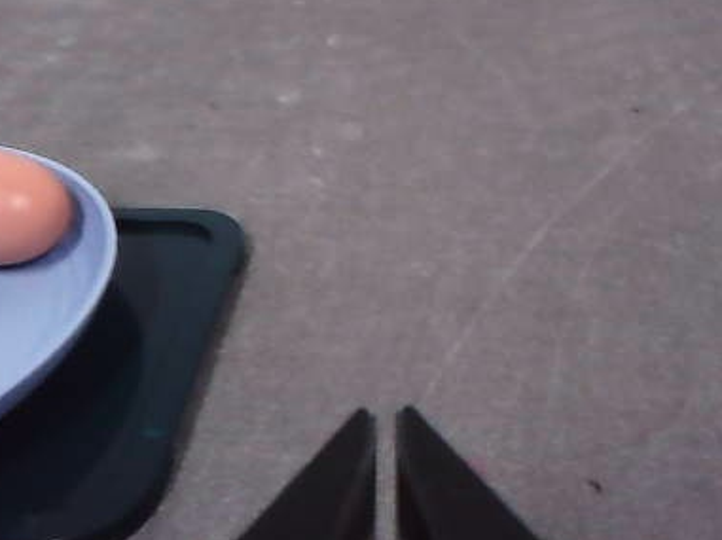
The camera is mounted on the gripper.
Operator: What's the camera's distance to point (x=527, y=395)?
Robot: 285 mm
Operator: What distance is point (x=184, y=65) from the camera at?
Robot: 501 mm
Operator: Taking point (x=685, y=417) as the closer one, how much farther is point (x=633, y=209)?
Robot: 96 mm
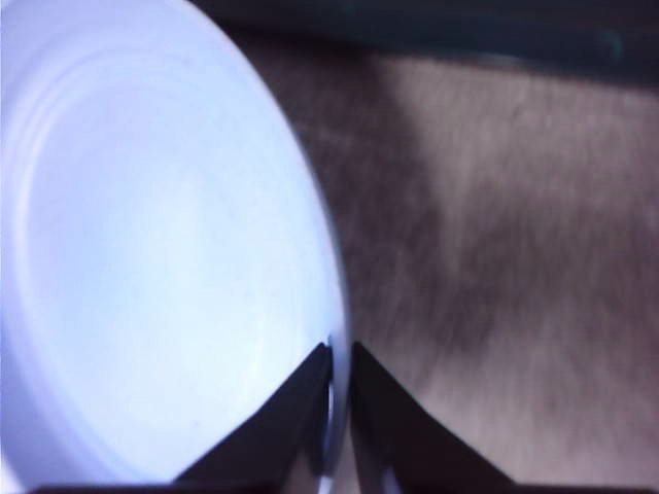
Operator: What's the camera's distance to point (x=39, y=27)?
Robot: 148 mm
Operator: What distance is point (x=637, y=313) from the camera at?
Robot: 104 mm
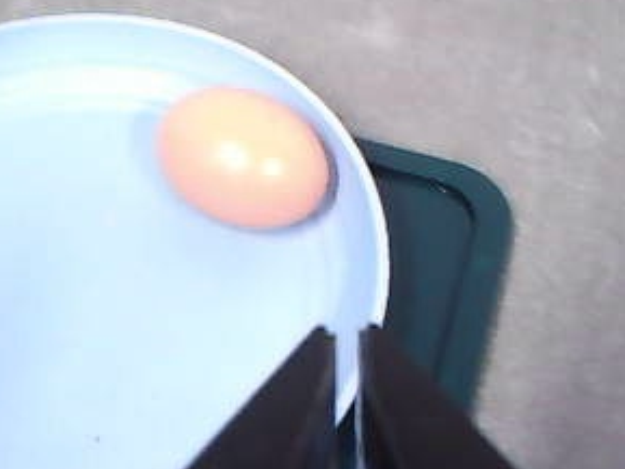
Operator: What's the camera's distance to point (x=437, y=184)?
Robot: 343 mm
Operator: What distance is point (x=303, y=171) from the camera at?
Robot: 306 mm
